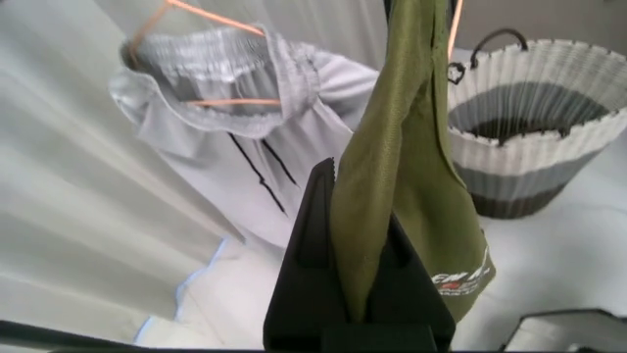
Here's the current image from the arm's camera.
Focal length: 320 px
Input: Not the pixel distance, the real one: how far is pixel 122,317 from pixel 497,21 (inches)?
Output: around 78.4 in
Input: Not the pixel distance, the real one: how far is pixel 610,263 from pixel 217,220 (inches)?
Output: around 52.0 in
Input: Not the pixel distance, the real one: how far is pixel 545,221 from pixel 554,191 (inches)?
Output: around 5.2 in
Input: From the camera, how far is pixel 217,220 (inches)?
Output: around 51.6 in
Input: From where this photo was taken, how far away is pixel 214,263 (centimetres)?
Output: around 140.3 cm
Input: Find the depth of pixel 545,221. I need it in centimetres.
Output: around 104.1 cm
